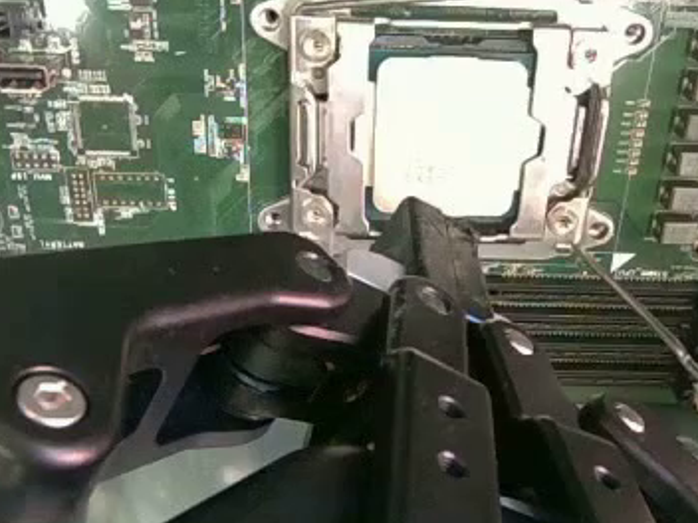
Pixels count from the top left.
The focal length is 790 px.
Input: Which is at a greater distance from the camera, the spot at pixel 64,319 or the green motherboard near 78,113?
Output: the green motherboard near 78,113
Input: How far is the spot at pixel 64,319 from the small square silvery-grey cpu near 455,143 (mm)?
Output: 149 mm
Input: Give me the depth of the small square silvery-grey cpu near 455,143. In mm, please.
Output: 212 mm
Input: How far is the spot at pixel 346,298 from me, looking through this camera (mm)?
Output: 115 mm
